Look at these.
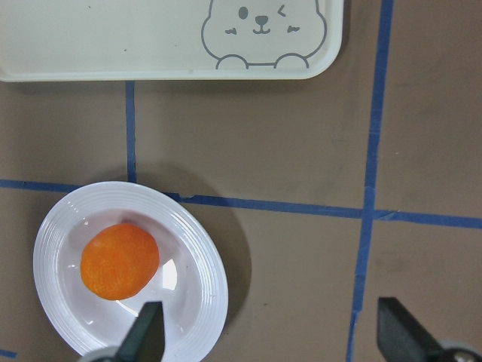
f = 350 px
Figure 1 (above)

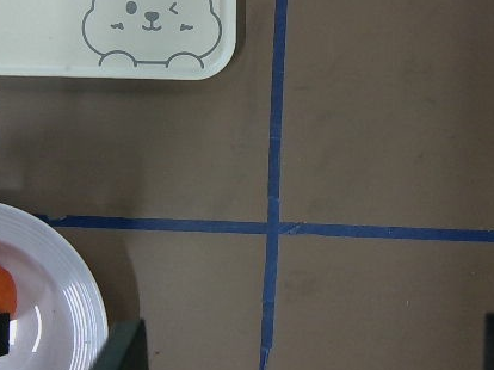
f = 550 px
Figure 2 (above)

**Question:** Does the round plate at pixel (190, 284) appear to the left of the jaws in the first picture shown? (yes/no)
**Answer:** yes

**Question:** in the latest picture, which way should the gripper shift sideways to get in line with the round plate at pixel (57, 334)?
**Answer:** left

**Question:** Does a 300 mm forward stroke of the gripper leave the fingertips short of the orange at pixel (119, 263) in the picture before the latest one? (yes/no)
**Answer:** no

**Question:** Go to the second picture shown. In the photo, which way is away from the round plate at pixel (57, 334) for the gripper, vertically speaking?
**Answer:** up

